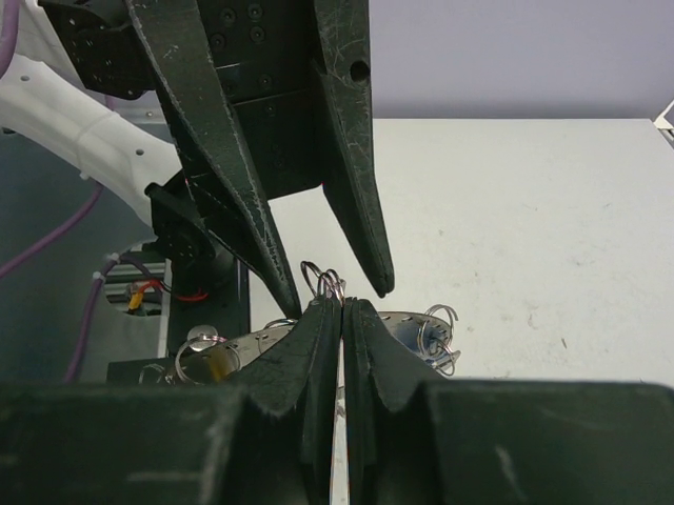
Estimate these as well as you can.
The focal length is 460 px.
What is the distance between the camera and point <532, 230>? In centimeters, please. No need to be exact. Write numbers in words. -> Sixty centimetres.
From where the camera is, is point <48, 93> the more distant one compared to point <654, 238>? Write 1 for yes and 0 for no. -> 0
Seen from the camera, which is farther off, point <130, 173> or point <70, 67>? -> Point <130, 173>.
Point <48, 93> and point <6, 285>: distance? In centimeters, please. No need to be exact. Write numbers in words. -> Twenty-one centimetres.
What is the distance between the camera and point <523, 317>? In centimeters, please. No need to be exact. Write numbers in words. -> Fifty-two centimetres.
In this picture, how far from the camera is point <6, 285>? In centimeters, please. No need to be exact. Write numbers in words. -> Forty-eight centimetres.
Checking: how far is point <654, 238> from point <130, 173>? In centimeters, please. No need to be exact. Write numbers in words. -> Sixty-six centimetres.
